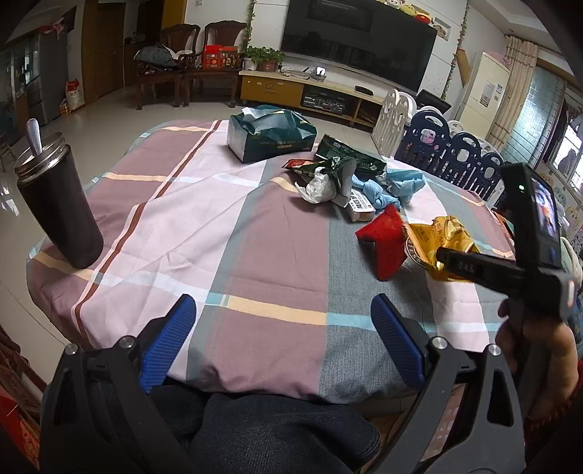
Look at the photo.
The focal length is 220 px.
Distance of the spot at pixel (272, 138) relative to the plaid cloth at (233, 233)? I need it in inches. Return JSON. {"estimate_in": 8.0}
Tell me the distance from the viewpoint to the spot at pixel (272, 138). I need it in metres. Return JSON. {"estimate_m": 0.371}
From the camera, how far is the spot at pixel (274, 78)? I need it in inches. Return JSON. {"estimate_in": 70.2}
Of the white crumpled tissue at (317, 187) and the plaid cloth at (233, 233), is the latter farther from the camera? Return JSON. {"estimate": false}
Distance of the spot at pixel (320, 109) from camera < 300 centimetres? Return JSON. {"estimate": true}
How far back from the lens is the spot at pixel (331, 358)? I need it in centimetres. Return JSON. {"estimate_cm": 18.5}
